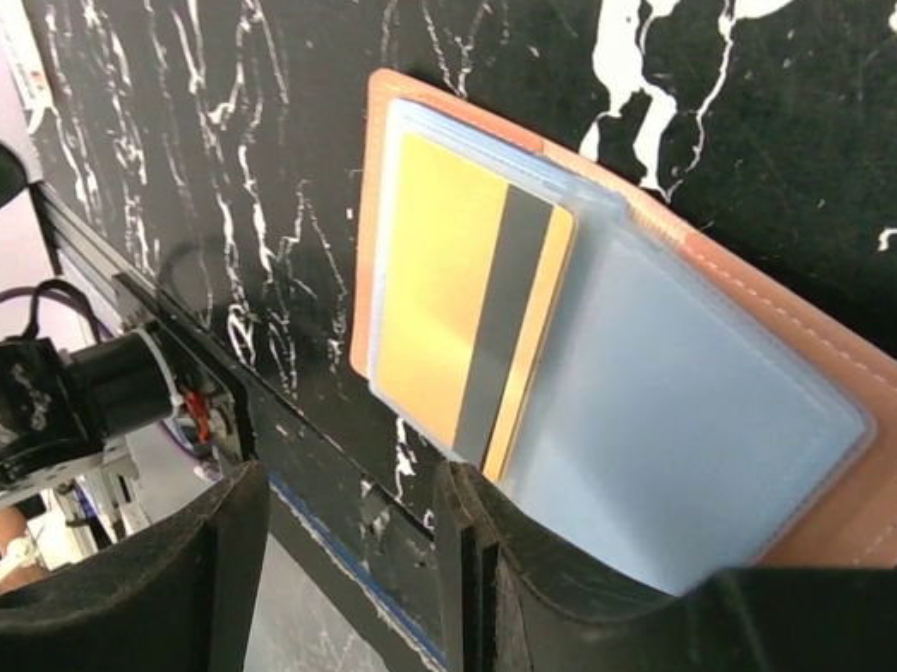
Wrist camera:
With pixel x increasing to the right, is the card holder located at [784, 438]'s x-coordinate minus the image centre's x negative or positive?
Answer: Positive.
Does moving the card holder located at [784, 438] to the image centre require decreasing its x-coordinate?
Answer: Yes.
